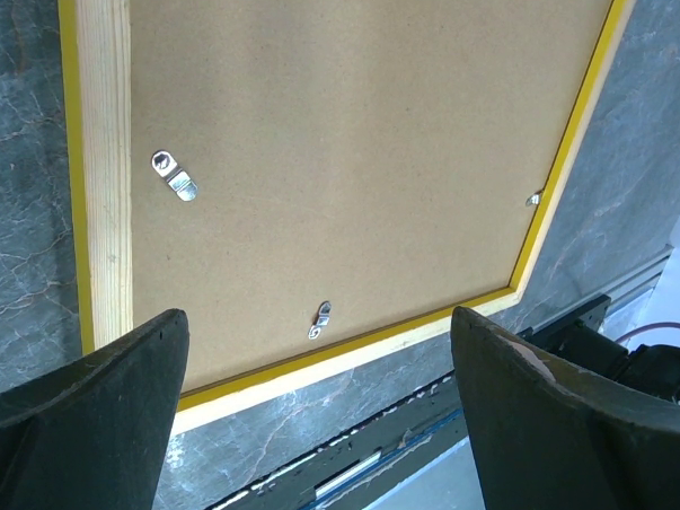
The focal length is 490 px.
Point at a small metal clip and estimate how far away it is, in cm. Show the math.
Location: (167, 168)
Endpoints: (155, 153), (193, 197)
Span in pixels = √((193 - 155)² + (197 - 153)²) = 58 px
True span ≈ 2.3 cm
Distance = focal length · true span / span in pixels = 490 · 2.3 / 58 = 19.4 cm
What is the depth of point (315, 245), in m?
0.250
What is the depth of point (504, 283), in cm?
40.1
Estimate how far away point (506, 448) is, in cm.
10.2
